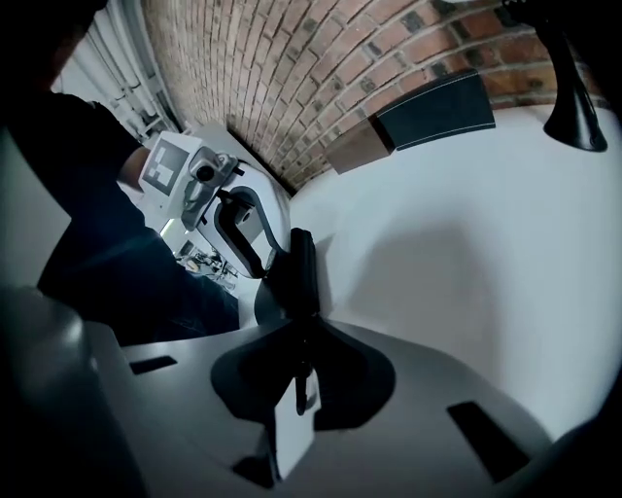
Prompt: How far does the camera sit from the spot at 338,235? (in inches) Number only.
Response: 8.8

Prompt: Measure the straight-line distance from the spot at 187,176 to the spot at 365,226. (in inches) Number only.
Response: 8.7

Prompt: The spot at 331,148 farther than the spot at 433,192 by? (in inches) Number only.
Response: 9.5

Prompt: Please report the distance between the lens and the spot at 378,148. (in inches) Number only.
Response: 11.2

